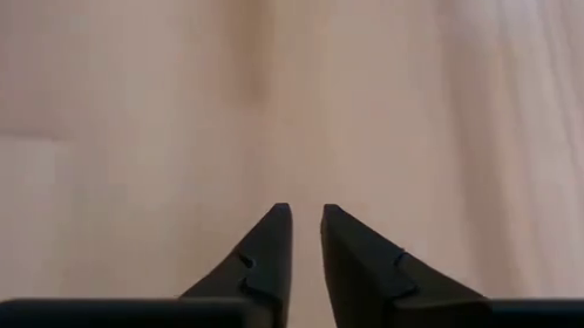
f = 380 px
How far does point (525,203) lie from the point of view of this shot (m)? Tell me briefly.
Close to 0.228 m.

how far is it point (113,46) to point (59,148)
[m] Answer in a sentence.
It comes to 0.053 m.

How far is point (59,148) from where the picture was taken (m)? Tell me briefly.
Roughly 0.157 m.

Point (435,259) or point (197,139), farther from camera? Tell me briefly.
Point (435,259), I'd say.

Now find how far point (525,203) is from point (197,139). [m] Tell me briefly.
approx 0.190 m

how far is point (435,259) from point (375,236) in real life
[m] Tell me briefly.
Just about 0.134 m.

